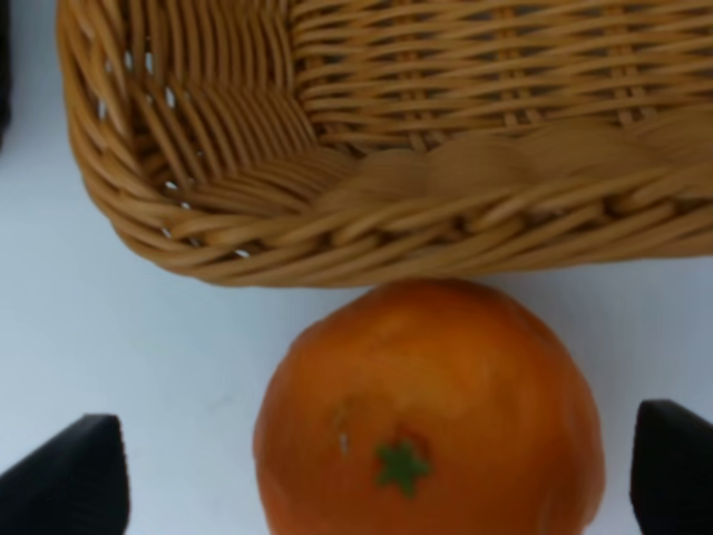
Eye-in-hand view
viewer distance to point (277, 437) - 14.7 centimeters
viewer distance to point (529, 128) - 17.2 centimeters
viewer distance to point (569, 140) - 15.6 centimeters
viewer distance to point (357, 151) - 18.3 centimeters
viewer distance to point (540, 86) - 17.3 centimeters
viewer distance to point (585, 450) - 14.2 centimeters
